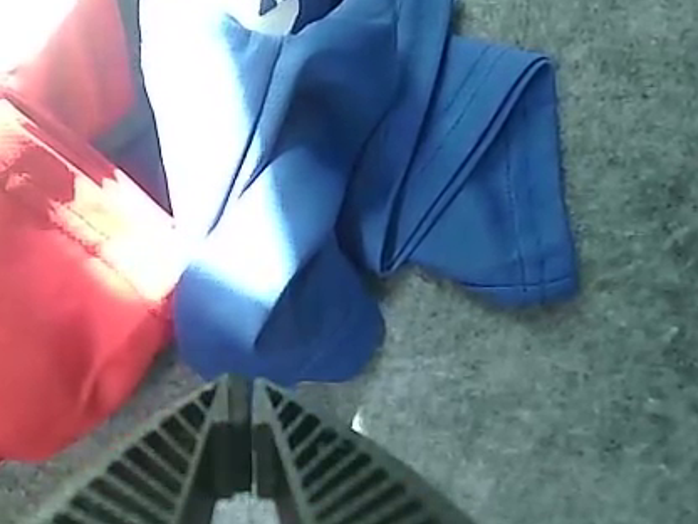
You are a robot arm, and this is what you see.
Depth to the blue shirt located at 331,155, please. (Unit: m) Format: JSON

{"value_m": 0.236}

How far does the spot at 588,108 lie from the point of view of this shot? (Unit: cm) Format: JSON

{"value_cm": 28.0}

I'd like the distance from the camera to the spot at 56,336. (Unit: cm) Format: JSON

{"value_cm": 22.7}

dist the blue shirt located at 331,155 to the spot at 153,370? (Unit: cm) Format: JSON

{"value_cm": 11.2}

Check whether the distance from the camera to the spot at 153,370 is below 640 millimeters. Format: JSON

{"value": true}

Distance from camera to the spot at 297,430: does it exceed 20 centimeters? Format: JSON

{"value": false}

